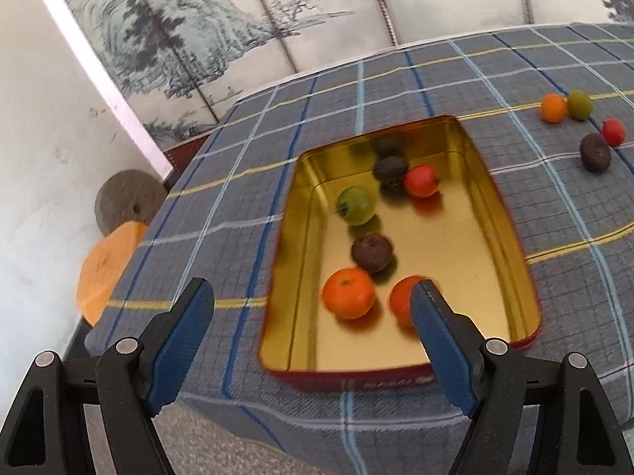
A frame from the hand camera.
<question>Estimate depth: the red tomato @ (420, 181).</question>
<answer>267 millimetres</answer>
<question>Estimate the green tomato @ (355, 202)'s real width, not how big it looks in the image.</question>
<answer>35 millimetres</answer>
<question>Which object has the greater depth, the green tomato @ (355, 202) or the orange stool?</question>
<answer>The orange stool</answer>
